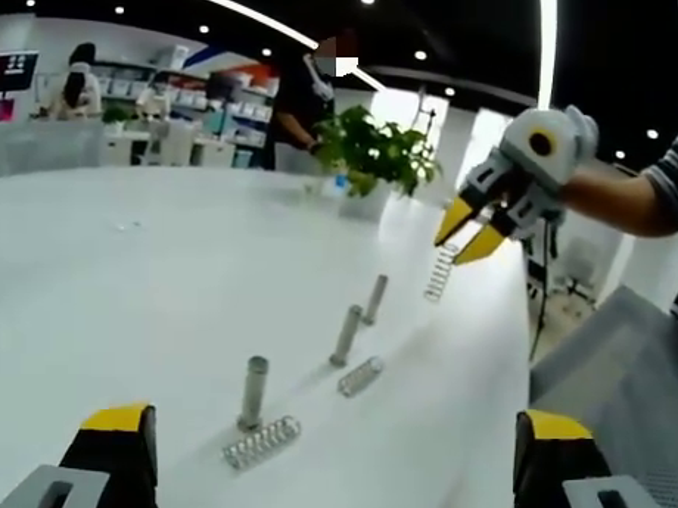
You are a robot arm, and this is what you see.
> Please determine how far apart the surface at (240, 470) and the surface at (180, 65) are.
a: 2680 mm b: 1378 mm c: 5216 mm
c
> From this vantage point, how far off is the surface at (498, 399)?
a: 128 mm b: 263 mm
b
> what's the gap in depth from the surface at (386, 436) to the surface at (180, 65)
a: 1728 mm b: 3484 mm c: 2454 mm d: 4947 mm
b
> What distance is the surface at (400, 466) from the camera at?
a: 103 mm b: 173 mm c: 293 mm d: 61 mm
b
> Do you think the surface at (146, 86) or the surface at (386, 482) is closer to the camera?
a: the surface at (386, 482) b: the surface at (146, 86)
a
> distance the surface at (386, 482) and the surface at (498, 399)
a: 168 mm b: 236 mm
a
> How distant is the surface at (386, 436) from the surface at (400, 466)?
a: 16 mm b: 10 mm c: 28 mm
c
